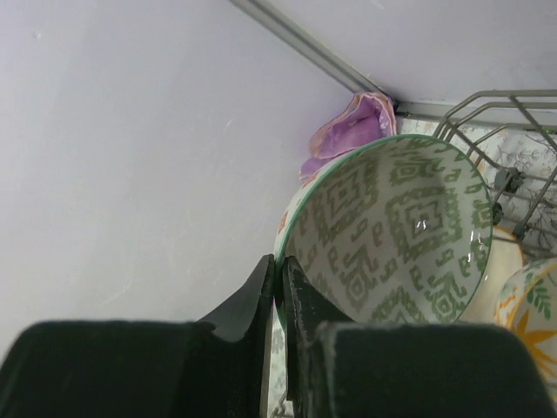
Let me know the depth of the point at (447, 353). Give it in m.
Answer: Approximately 0.031 meters.
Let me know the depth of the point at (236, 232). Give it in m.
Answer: Approximately 0.707 meters.
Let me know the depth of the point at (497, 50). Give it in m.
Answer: Approximately 0.366 meters.
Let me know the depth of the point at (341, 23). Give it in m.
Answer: Approximately 0.499 meters.
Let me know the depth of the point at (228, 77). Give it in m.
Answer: Approximately 0.600 meters.
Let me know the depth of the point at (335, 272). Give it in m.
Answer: Approximately 0.174 meters.
